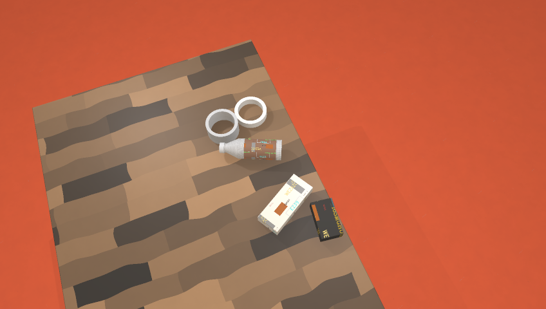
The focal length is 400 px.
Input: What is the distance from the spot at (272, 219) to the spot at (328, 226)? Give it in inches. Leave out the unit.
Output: 5.8
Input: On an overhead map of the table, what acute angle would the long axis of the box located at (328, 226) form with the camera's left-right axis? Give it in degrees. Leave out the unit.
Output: 76
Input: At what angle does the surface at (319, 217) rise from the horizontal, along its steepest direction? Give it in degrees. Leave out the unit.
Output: 1
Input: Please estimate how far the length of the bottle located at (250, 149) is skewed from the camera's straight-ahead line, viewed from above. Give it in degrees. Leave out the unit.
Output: 87
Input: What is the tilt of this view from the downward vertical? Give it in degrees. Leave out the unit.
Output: 26
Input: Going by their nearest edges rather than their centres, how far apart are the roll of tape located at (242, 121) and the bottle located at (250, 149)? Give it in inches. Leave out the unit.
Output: 2.2
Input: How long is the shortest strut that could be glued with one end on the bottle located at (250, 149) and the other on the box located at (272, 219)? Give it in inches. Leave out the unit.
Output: 2.2
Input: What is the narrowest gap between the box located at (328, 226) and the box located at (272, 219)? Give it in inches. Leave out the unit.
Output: 0.8
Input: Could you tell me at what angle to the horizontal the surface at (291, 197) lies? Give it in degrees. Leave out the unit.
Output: 0
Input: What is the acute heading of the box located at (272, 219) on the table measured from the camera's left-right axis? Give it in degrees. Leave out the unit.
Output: 52
